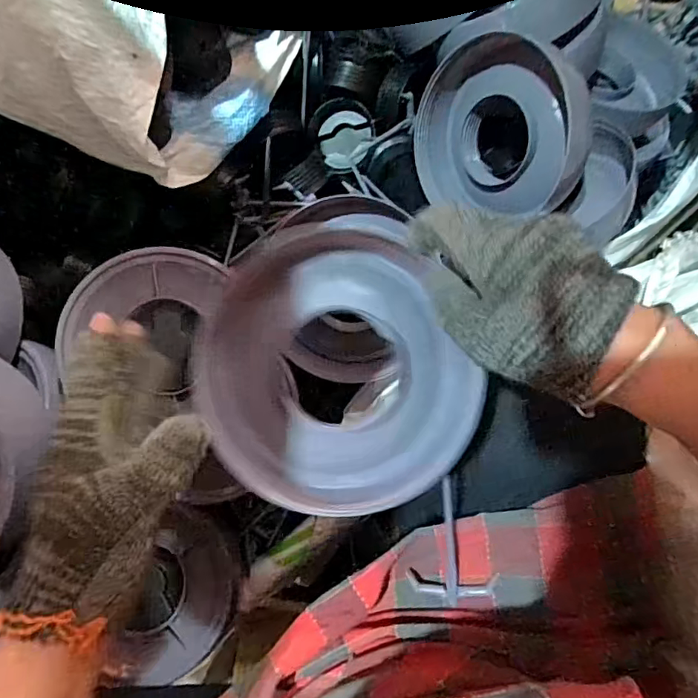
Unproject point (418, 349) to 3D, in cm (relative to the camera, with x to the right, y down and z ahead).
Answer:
(4.5, 0.0, 33.8)

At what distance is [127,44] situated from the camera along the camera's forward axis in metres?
0.408

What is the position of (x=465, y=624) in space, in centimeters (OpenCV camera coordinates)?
(8.4, 19.9, 38.0)

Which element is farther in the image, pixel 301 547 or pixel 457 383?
pixel 301 547

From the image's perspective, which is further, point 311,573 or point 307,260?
point 311,573

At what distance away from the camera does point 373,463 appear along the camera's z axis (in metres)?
0.328

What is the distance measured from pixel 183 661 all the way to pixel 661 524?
1.275ft

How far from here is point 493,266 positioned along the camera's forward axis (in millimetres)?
237

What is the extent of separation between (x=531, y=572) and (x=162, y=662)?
0.303 m

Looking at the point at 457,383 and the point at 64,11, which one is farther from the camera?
the point at 64,11

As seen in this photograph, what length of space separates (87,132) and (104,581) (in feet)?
1.210

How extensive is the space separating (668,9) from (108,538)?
773 mm

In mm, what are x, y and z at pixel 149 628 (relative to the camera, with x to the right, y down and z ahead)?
(-164, 230, 432)

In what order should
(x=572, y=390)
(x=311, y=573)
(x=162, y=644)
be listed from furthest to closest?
(x=311, y=573), (x=162, y=644), (x=572, y=390)

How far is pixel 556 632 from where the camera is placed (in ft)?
1.322

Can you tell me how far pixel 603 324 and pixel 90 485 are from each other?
24.3 centimetres

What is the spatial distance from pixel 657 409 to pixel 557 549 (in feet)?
0.556

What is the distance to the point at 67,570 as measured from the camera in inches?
9.06

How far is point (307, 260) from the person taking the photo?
1.037 feet

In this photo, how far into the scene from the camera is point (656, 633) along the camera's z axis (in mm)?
374

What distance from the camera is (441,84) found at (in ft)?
1.582

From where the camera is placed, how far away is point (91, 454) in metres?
0.255

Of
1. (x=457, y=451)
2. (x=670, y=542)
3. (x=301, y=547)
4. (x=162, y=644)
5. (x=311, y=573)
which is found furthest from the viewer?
(x=311, y=573)
